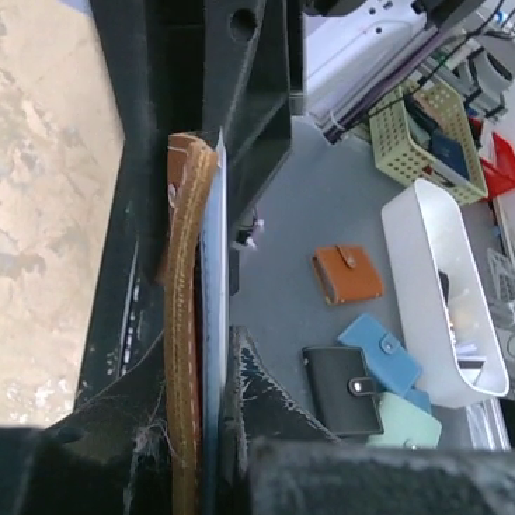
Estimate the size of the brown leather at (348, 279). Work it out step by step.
Actual size: about 7.7 cm
Edge pixels: (340, 246), (353, 300)
Size in the image = sqrt((353 - 340)^2 + (300 - 246)^2) = 56 px
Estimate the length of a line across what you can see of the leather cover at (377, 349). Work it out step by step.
Actual size: about 10.5 cm
Edge pixels: (352, 324), (413, 384)
Size in the image = sqrt((413 - 352)^2 + (384 - 324)^2) = 86 px
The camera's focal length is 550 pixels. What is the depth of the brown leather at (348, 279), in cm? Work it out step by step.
Distance from the camera = focal length * actual size / size in the image = 550 * 7.7 / 56 = 75.6 cm
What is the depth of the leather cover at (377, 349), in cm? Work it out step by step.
Distance from the camera = focal length * actual size / size in the image = 550 * 10.5 / 86 = 67.2 cm
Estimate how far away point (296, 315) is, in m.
0.670
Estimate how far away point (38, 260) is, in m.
0.520
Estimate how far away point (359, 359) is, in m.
0.653
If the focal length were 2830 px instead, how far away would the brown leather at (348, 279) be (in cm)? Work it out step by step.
Distance from the camera = focal length * actual size / size in the image = 2830 * 7.7 / 56 = 389.1 cm
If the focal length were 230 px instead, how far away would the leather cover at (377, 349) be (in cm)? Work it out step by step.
Distance from the camera = focal length * actual size / size in the image = 230 * 10.5 / 86 = 28.1 cm
